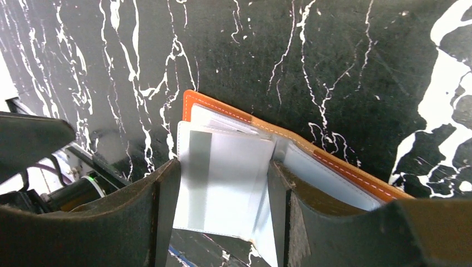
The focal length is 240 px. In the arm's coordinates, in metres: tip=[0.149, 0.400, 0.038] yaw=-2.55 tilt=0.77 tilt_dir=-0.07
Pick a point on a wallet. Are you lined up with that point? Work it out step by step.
Wallet: at (230, 144)
Going straight down, the gripper lands at: (223, 164)
Error right in the picture ≈ 0.004 m
Error up in the picture ≈ 0.014 m
Picture right, in the arm's axes = (cos(yaw), sin(yaw)) = (cos(-2.55), sin(-2.55)) = (-0.830, -0.558)
Picture up, in the arm's axes = (-sin(yaw), cos(yaw)) = (0.558, -0.830)
Move = error right × picture right + error up × picture up = 0.004 × (-0.830, -0.558) + 0.014 × (0.558, -0.830) = (0.004, -0.014) m
New position = tip + move = (0.149, 0.400) + (0.004, -0.014) = (0.153, 0.386) m
Distance to move = √(0.004² + (-0.014)²) = 0.015 m
Lined up (within 0.02 m)? 0.015 < 0.02, so yes
